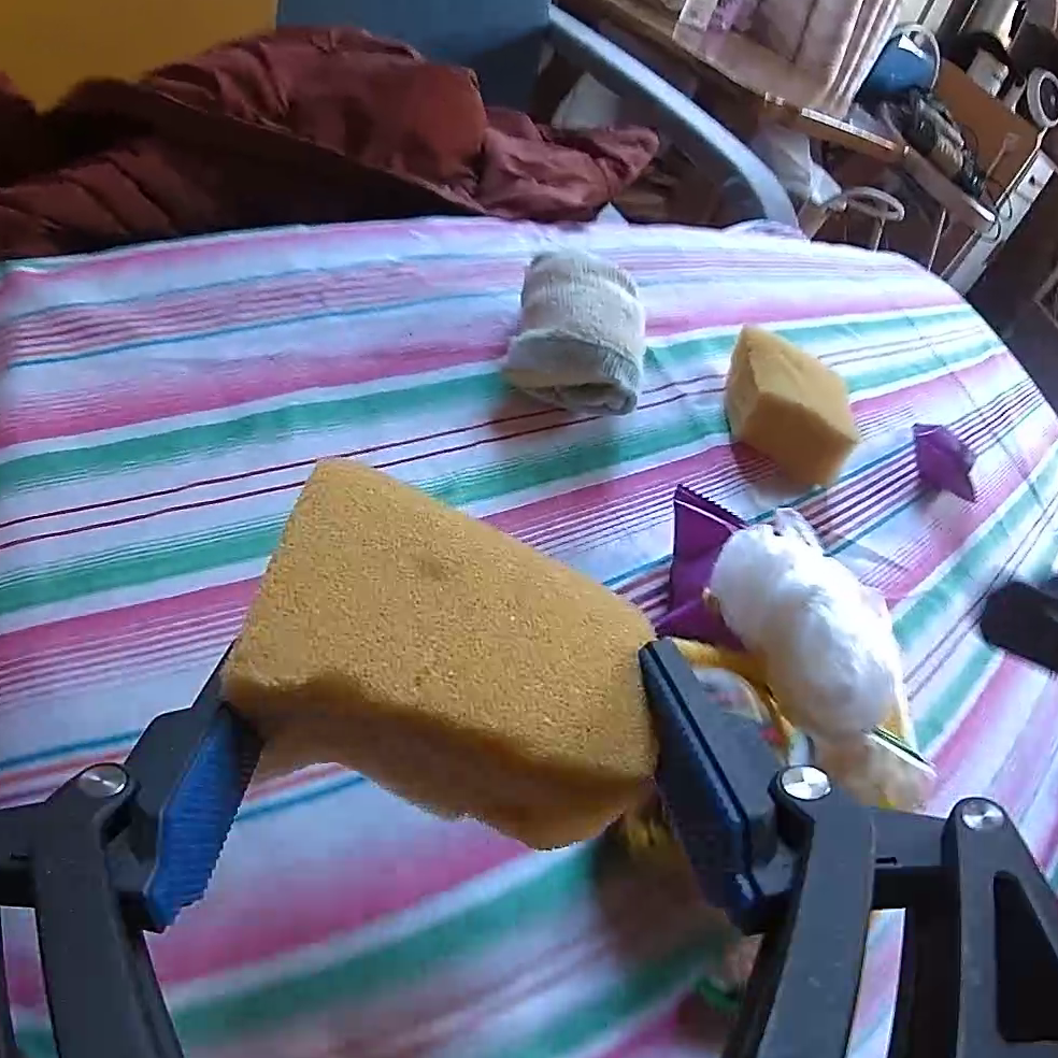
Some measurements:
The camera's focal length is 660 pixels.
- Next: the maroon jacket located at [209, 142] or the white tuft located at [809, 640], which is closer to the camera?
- The white tuft
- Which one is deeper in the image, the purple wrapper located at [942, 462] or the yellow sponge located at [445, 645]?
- The purple wrapper
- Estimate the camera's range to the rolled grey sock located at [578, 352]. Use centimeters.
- 25.3 centimeters
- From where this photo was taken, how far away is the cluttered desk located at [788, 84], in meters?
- 0.848 meters
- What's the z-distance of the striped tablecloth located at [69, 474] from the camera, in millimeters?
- 200 millimeters
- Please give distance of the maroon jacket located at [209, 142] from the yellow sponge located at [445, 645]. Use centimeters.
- 35.6 centimeters
